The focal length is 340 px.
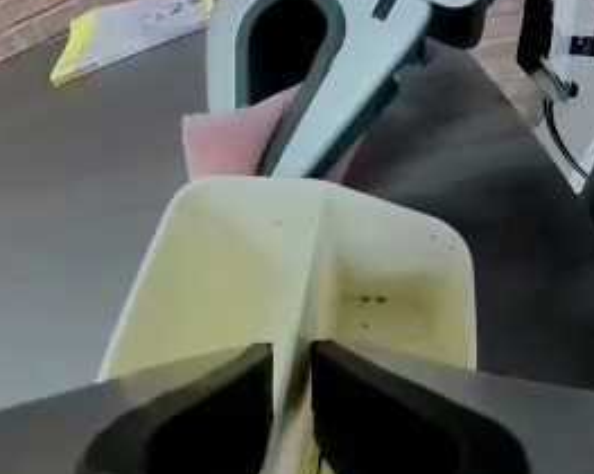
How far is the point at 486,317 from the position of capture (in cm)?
18.2

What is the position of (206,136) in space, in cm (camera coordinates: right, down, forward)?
(-3.3, -3.6, 11.8)

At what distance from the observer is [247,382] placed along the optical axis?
0.092 meters

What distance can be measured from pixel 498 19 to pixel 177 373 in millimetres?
828

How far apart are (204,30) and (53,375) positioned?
42.6cm

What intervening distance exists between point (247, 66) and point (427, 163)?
156mm

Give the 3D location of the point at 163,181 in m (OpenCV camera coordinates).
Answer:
(-0.113, -0.045, 0.274)

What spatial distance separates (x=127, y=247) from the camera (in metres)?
0.248

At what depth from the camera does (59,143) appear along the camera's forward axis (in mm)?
335

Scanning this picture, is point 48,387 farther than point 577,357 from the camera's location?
Yes

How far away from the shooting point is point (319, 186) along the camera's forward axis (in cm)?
12.4

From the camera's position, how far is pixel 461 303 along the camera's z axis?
0.128m

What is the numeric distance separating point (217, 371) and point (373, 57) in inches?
4.51

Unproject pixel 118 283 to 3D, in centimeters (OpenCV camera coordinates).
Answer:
(-12.9, 3.7, 23.4)

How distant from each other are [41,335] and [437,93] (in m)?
0.375

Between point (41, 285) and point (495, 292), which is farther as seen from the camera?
point (41, 285)

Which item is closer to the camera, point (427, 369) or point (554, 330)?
point (427, 369)

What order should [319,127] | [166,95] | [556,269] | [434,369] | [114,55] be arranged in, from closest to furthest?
[434,369]
[319,127]
[556,269]
[166,95]
[114,55]

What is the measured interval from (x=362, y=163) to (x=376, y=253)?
4.71 inches

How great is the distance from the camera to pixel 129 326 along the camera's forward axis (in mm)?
113

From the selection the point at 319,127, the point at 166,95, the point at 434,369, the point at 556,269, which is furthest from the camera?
the point at 166,95

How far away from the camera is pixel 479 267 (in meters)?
0.195

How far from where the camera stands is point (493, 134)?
0.237 m
